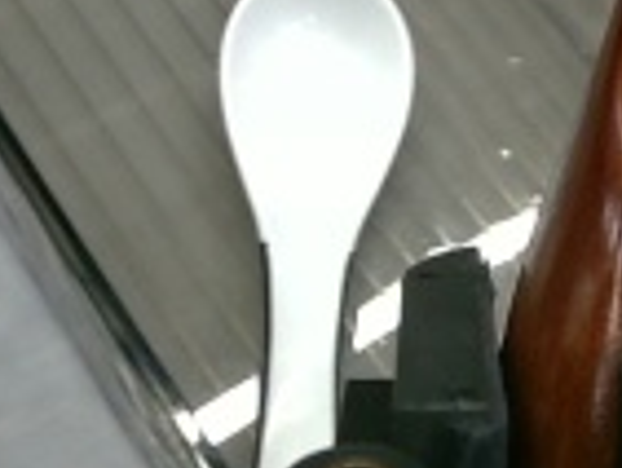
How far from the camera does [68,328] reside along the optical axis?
0.667 feet

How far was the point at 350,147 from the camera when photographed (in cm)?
21.3

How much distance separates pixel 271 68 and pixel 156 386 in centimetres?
10.7

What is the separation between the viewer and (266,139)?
20.9cm

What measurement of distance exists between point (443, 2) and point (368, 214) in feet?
0.225

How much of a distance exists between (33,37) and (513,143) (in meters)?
0.116

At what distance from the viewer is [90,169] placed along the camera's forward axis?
0.220m

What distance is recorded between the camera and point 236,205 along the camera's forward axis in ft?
0.720

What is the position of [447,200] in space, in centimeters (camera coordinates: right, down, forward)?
(3.3, -0.8, 22.6)

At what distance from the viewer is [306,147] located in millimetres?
210

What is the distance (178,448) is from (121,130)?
4.52 inches

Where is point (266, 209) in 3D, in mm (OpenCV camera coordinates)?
(-8, -5, 201)

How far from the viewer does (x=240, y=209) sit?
0.718ft

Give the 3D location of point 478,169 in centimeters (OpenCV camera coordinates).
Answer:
(4.1, -1.6, 23.1)

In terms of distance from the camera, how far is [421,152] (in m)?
0.231

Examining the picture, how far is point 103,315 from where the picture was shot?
0.415 ft

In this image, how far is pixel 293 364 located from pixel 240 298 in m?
0.027
